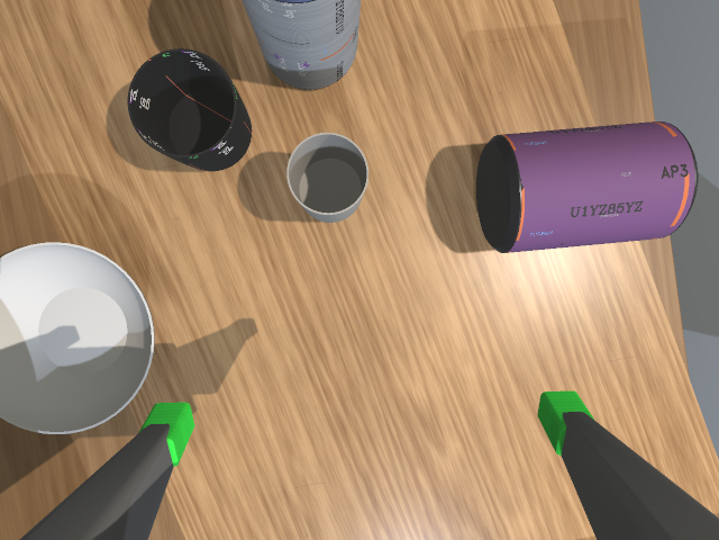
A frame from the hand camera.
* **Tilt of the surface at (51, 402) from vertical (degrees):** 46 deg
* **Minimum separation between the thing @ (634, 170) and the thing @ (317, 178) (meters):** 0.079 m
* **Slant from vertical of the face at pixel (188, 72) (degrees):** 2 deg
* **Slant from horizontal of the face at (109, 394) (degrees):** 44 deg
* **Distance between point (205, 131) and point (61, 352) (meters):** 0.181 m
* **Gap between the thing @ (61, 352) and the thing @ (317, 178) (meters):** 0.113 m
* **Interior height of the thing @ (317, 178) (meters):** 0.066 m
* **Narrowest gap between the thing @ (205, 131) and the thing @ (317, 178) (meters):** 0.039 m
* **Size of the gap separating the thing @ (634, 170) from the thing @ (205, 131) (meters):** 0.153 m
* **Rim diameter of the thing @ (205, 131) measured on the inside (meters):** 0.059 m
